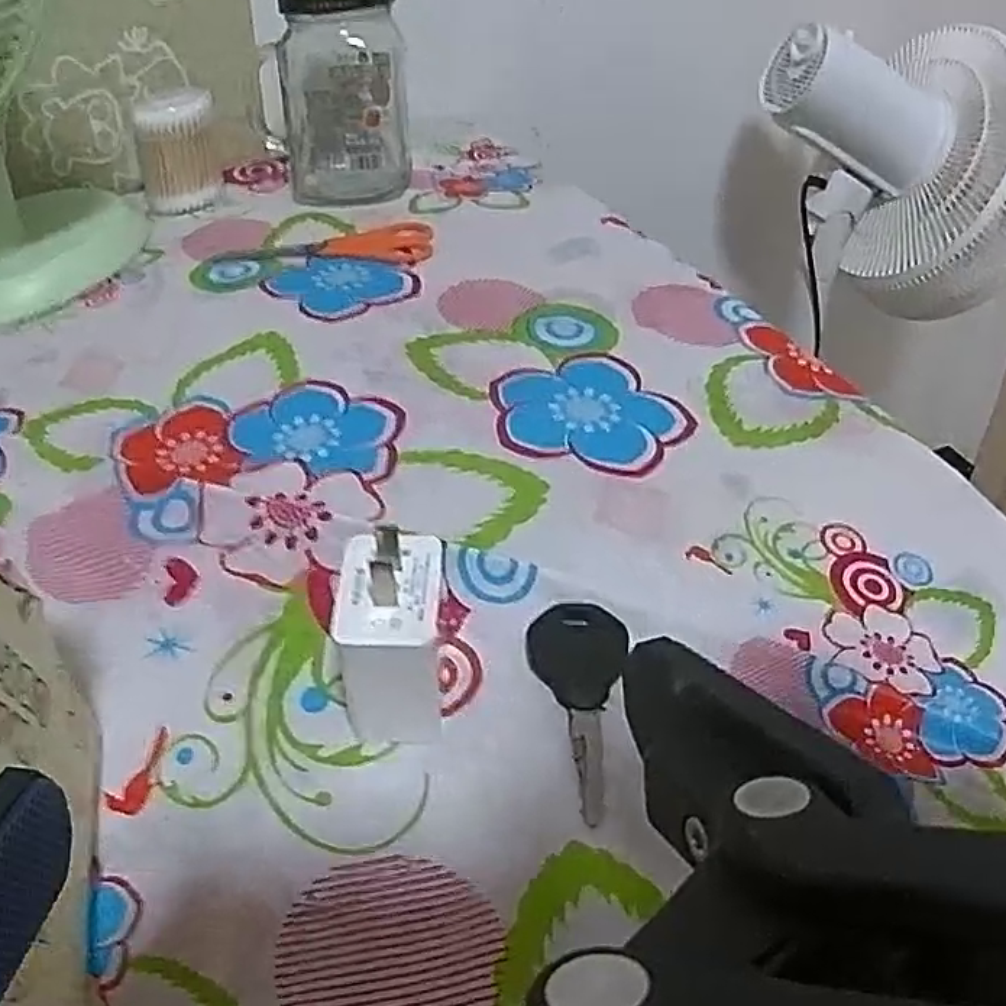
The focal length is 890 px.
<question>If the arm picks up objects in order from the right of the image to the left, which does it grab first, the white power adapter seen at <392, 573> or the white fan seen at <947, 142>? Format: JSON</question>
<answer>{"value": "the white fan"}</answer>
<question>Which way should the gripper drift, left or right, to bump into the white fan seen at <947, 142>? Format: JSON</question>
<answer>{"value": "right"}</answer>
<question>Suppose a person claims the white fan seen at <947, 142> is closer to the lens than the white power adapter seen at <392, 573>. Is that person right or wrong? Format: JSON</question>
<answer>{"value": "wrong"}</answer>
<question>If the items were numbered upward starting from the bottom of the picture, which of the white fan seen at <947, 142> or the white power adapter seen at <392, 573> gets the larger number? Format: JSON</question>
<answer>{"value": "the white fan"}</answer>
<question>If someone said the white power adapter seen at <392, 573> is farther from the camera than the white fan seen at <947, 142>, would they be right or wrong? Format: JSON</question>
<answer>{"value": "wrong"}</answer>
